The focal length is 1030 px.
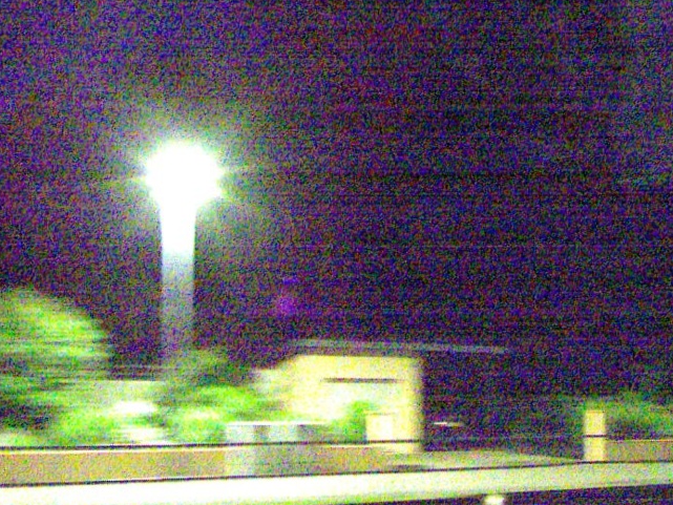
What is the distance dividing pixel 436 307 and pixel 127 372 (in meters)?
12.8

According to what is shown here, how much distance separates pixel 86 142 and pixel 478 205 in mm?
19818

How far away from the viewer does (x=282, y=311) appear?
44.6 metres

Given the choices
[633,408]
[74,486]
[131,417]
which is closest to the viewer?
[74,486]

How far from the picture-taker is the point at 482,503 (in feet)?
40.7

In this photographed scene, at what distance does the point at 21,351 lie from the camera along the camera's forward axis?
22033 millimetres

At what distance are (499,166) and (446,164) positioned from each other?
2611 mm

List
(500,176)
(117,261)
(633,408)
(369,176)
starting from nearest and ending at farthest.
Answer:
(633,408)
(369,176)
(500,176)
(117,261)

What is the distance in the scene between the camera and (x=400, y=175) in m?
36.8

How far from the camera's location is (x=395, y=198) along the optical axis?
37.3m

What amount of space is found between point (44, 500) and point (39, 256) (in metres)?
33.4

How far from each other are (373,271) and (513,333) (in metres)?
6.18

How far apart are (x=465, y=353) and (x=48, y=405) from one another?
1434 cm

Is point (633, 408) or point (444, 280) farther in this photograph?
point (444, 280)

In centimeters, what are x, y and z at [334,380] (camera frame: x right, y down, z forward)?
(-4, 354, 2960)

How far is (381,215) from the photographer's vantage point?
4343cm

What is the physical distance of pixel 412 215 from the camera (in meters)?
37.1

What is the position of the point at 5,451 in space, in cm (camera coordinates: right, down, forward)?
(-623, 366, 1977)

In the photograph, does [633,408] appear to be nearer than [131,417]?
No

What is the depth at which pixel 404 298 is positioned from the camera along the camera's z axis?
3908 cm

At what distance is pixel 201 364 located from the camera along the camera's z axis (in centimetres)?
2912

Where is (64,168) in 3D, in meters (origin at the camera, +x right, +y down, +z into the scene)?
(-12.73, -3.68, 50.62)

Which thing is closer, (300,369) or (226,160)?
(300,369)
